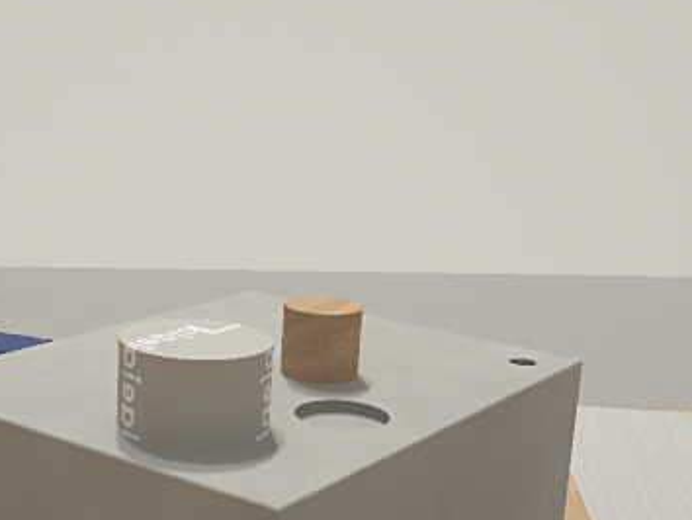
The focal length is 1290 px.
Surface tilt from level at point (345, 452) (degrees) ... 0 degrees
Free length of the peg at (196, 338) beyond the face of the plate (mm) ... 22 mm
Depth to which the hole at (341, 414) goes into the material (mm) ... 4 mm
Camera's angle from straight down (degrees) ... 79 degrees
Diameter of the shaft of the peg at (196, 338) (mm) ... 38 mm
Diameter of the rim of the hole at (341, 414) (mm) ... 25 mm
